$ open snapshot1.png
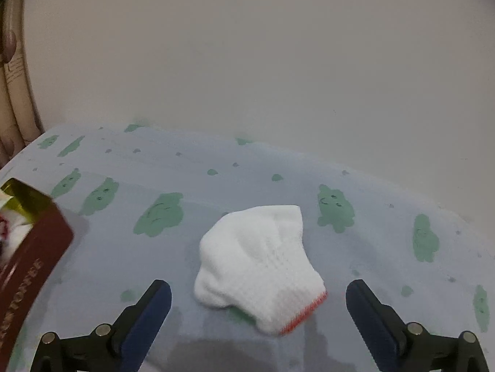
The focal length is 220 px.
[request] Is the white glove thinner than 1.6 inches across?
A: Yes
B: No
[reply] B
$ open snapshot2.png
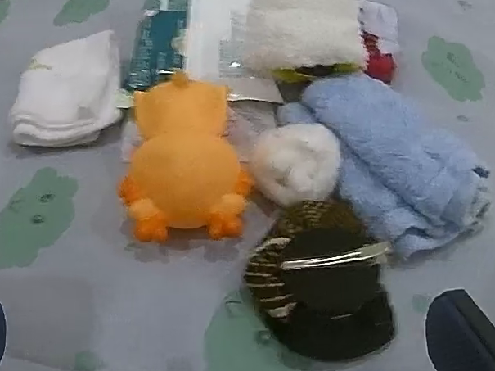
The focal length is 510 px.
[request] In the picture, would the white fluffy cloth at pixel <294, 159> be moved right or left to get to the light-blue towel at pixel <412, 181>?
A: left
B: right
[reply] B
